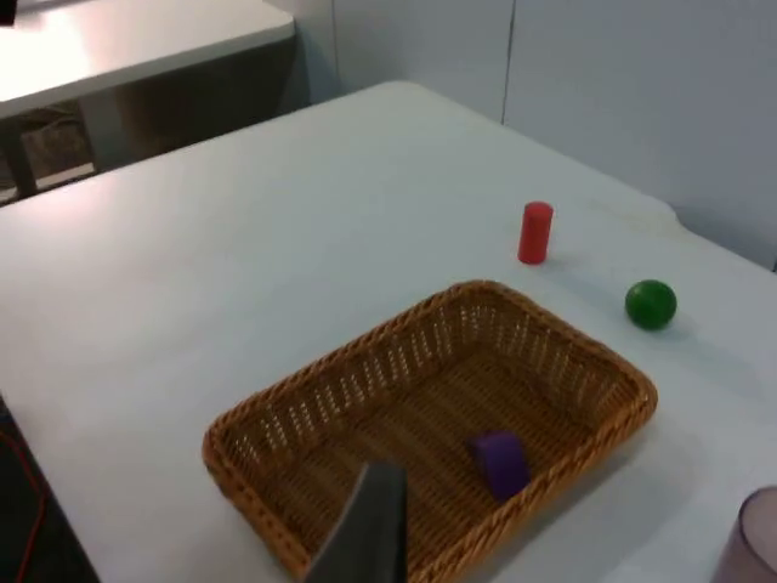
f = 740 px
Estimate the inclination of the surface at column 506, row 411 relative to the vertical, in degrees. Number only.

89

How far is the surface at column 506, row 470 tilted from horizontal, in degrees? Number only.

47

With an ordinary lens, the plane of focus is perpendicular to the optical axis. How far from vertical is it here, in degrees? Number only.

38

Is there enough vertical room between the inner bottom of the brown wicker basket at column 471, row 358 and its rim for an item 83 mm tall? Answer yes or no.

No.

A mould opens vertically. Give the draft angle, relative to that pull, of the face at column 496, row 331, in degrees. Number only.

16

